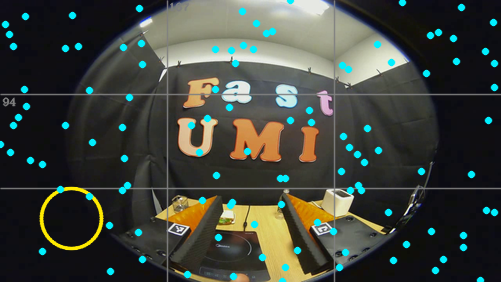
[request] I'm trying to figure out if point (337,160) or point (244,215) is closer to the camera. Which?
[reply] point (244,215)
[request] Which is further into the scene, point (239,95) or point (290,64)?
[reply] point (290,64)
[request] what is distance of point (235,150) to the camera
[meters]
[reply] 0.885 m
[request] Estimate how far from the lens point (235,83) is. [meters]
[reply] 0.903 m
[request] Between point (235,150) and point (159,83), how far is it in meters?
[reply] 1.022 m
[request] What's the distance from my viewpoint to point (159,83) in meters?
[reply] 0.818 m
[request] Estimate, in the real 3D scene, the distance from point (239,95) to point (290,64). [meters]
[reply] 0.823 m
